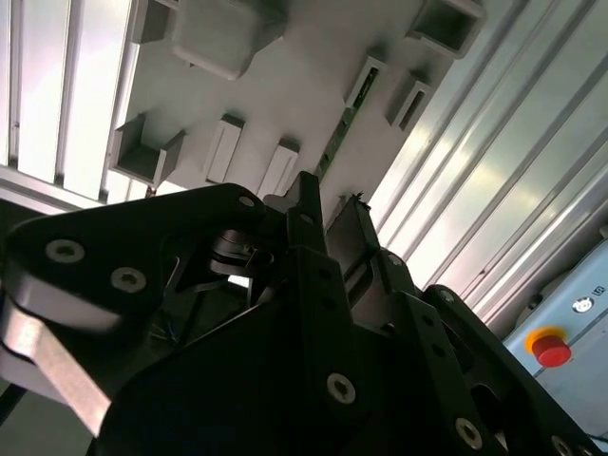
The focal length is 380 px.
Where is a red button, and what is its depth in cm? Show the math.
Position in the image: (552, 351)
Edges: (542, 337), (561, 365)
Span in pixels = sqrt((561 - 542)^2 + (365 - 337)^2) = 34 px
Actual span ≈ 3.0 cm
Distance from the camera = focal length * actual span / span in pixels = 380 * 3.0 / 34 = 33.5 cm
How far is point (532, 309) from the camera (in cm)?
35.2
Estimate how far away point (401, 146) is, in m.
0.296
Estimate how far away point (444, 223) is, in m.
0.338
